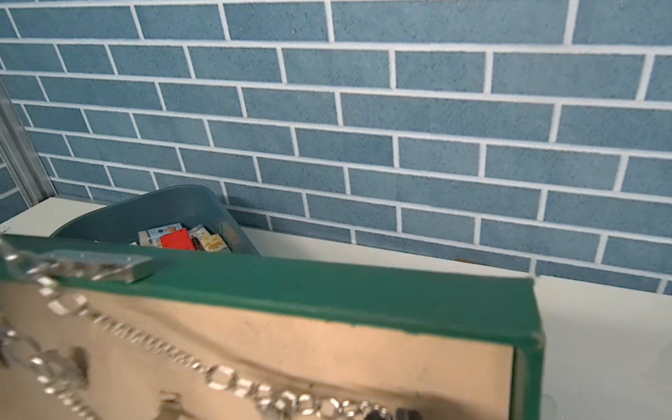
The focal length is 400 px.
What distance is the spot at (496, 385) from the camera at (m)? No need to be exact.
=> 0.09 m, roughly.
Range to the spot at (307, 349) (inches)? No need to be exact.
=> 4 in or so.
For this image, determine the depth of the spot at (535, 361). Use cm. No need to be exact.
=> Its depth is about 8 cm.
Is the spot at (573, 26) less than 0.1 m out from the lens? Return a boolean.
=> false
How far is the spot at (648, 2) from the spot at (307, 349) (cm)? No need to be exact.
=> 35 cm
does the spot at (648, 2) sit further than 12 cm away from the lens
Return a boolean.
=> true
